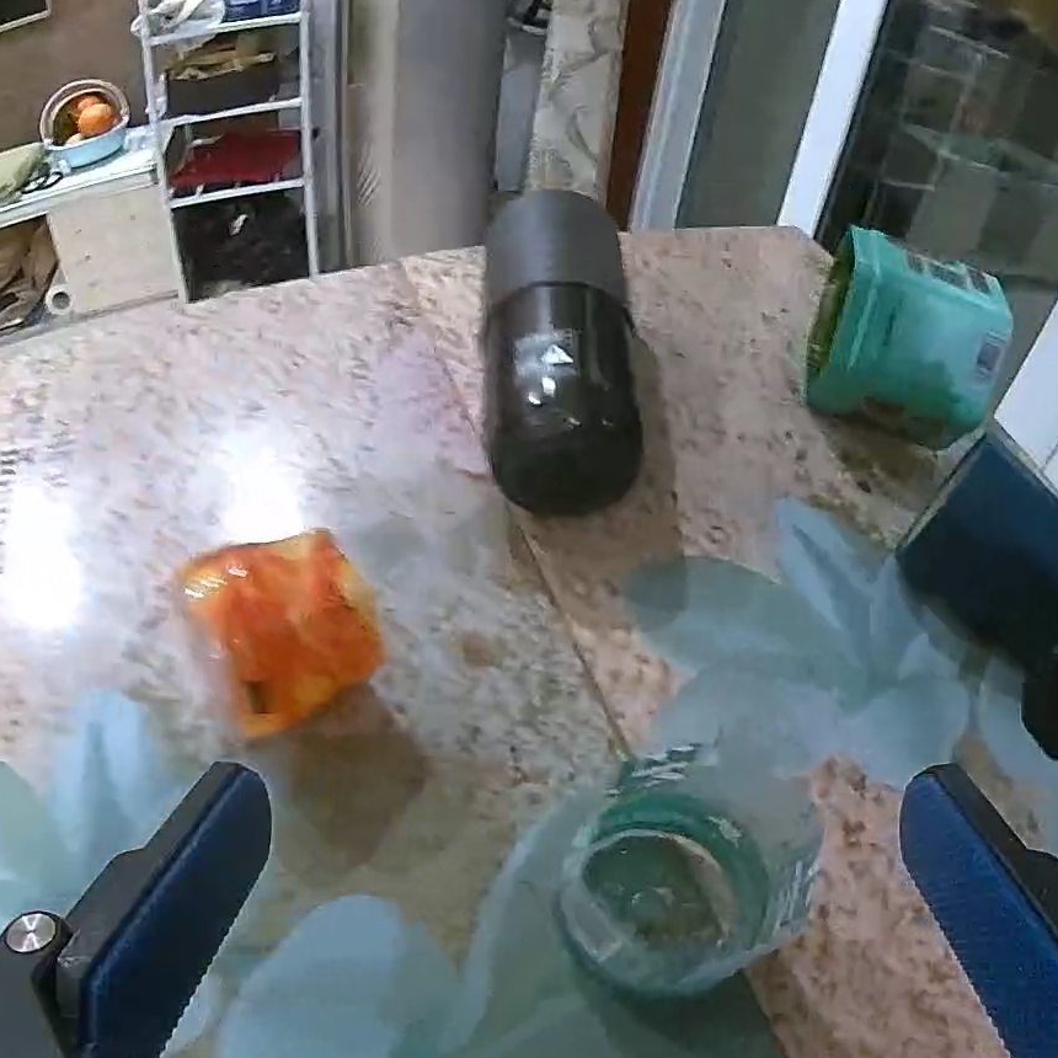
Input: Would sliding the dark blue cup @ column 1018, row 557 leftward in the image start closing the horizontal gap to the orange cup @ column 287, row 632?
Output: yes
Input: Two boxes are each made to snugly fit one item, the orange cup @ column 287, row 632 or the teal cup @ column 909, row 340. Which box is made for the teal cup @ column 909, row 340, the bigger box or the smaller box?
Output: the bigger box
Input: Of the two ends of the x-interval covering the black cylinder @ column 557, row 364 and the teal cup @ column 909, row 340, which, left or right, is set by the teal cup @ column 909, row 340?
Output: right
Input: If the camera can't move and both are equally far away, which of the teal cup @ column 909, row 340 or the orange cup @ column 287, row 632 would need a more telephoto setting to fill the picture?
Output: the orange cup
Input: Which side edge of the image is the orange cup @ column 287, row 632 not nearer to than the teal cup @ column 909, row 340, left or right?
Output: right
